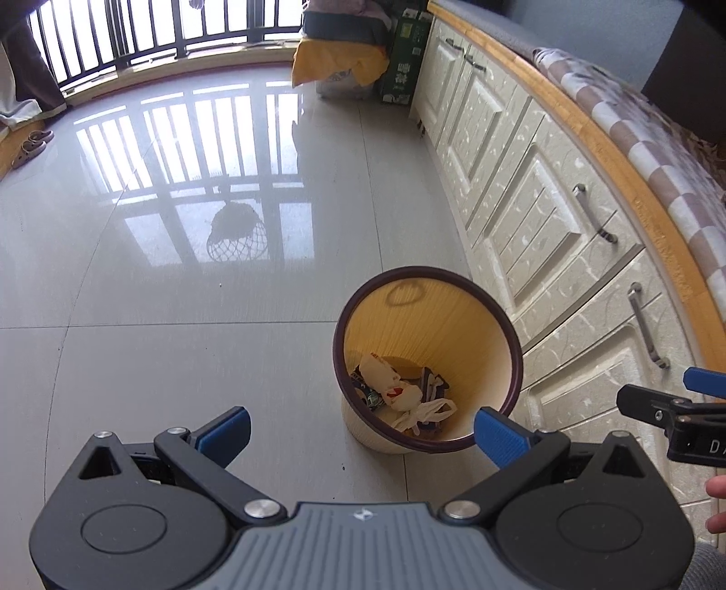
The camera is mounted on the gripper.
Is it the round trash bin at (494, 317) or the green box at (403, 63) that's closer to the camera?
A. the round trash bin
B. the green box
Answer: A
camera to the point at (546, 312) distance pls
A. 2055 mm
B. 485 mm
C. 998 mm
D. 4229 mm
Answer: B
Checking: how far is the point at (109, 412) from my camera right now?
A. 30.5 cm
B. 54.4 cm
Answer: B
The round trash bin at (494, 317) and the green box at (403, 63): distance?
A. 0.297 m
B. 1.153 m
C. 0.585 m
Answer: B
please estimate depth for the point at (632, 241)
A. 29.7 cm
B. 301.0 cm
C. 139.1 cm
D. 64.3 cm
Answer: A
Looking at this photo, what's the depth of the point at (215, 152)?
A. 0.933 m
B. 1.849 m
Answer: A
